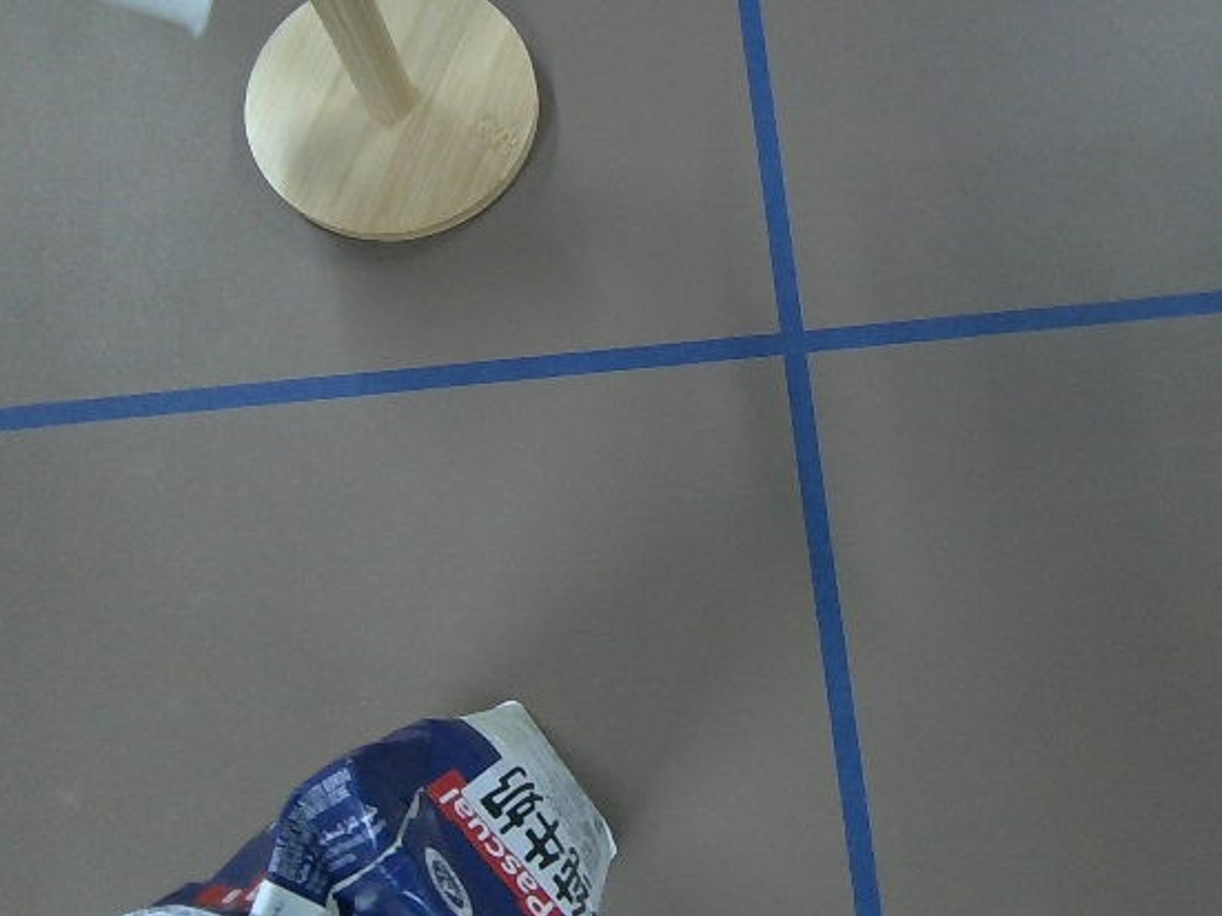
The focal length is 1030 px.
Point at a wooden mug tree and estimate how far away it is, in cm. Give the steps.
Pixel: (391, 96)
Edges: (256, 65), (537, 119)
Size in pixels = sqrt((537 - 256)^2 + (119 - 65)^2) = 286 px
Real size ≈ 12.7 cm
Depth = focal length * real size / size in pixels = 1030 * 12.7 / 286 = 45.7 cm
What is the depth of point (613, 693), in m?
0.41
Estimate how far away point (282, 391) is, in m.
0.44
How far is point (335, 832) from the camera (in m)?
0.21
